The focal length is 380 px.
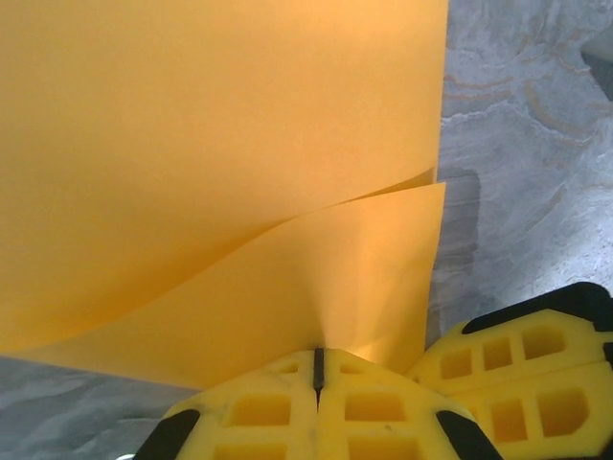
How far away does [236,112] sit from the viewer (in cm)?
6.5

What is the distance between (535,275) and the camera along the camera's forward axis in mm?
145

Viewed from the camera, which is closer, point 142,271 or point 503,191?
point 142,271

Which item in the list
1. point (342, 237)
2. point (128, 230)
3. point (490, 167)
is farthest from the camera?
point (490, 167)

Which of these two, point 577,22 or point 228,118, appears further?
point 577,22

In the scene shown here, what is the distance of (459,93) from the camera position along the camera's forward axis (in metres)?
0.092

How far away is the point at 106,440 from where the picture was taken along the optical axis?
7.1 cm

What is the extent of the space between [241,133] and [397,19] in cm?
4.0

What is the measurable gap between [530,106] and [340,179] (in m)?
0.070

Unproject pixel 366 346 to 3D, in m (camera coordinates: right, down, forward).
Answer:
(0.015, 0.031, 0.101)

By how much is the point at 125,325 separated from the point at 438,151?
0.079 m

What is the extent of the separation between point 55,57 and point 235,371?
0.064 m

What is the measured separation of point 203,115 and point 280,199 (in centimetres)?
2.1

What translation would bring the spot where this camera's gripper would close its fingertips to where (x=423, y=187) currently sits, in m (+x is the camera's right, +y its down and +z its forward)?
(0.027, -0.046, 0.001)

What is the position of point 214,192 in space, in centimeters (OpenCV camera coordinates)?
(-1.7, -0.7, 6.7)

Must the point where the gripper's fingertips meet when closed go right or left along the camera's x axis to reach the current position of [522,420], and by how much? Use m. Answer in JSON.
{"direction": "right", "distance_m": 0.046}

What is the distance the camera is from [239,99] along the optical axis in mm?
64

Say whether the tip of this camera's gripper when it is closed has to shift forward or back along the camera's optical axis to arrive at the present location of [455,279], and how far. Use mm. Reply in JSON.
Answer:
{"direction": "forward", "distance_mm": 23}

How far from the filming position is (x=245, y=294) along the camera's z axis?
7.4 cm

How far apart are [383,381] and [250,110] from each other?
56 mm

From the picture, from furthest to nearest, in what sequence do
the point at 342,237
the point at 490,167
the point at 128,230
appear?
the point at 490,167, the point at 342,237, the point at 128,230

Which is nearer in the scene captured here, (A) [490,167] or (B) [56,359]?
(B) [56,359]

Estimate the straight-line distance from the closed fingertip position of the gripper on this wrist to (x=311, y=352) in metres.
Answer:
0.010

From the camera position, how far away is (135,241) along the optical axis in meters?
0.062

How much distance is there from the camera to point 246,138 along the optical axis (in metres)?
0.067

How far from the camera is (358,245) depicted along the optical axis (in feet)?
0.282

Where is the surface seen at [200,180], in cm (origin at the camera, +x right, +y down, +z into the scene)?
(-1.9, -0.9, 6.5)
